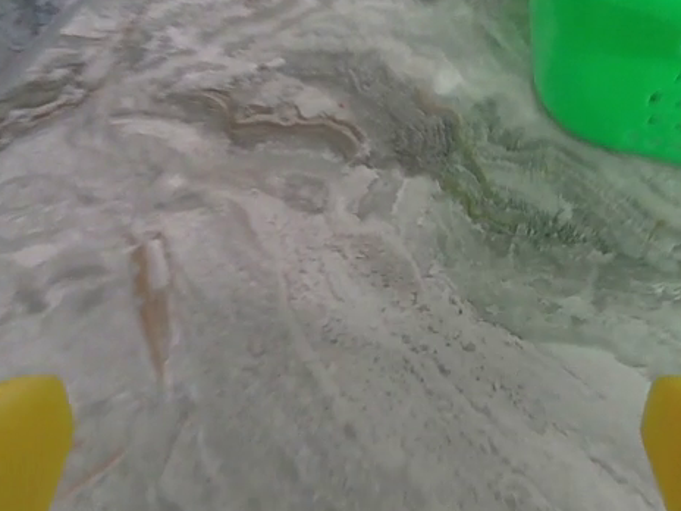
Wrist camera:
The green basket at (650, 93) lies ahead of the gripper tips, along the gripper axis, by 93 mm.
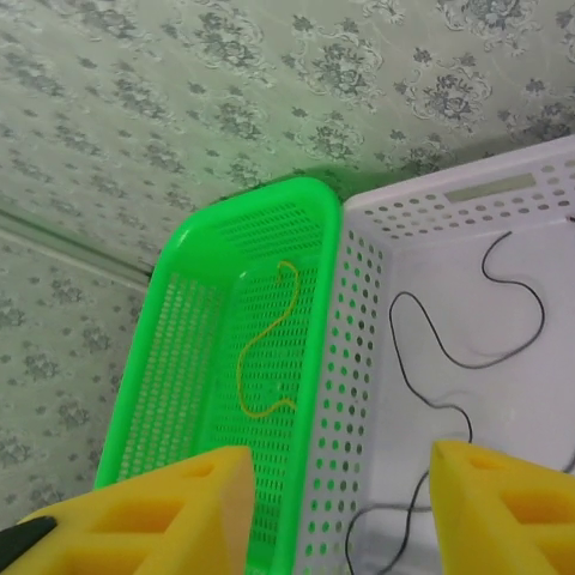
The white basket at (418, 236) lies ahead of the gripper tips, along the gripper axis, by 340 mm.
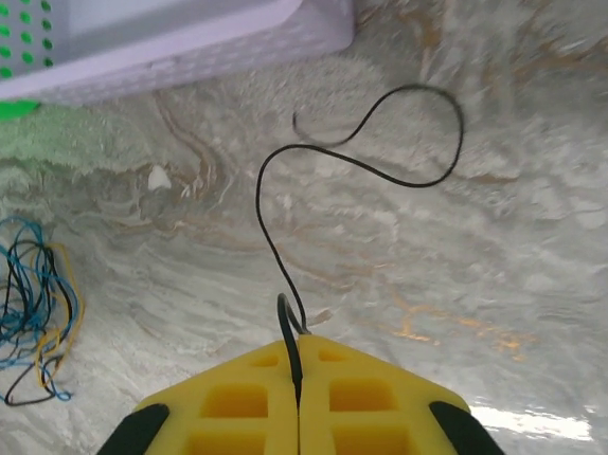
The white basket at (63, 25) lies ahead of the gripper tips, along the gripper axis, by 282 mm.
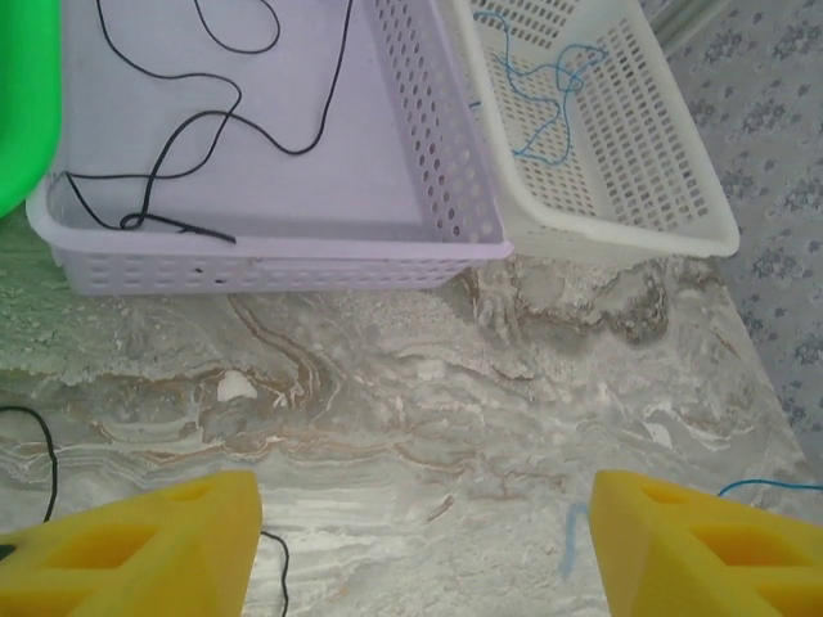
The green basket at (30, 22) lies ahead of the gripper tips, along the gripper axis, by 170 mm.
